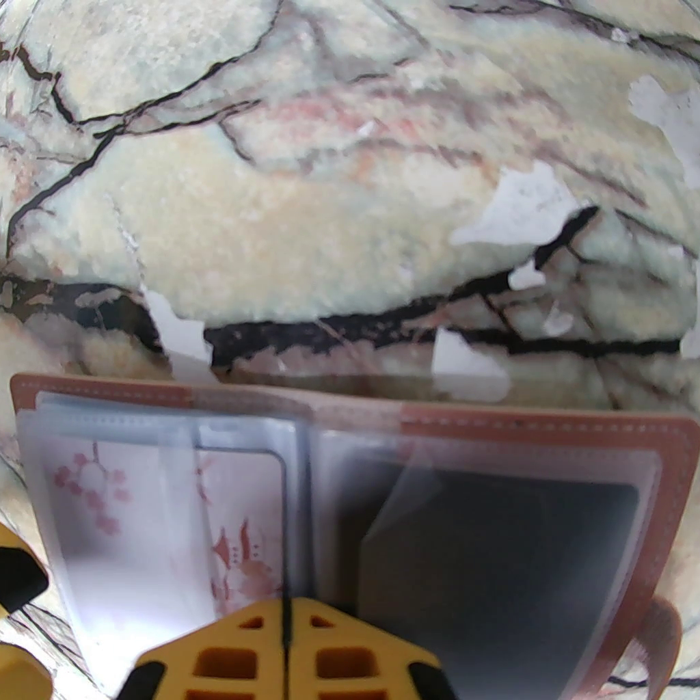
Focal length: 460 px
Please give the horizontal and the vertical move that line up the jaws with the card holder near [631, 465]. A rough figure will do.
right: 6 cm / up: 4 cm
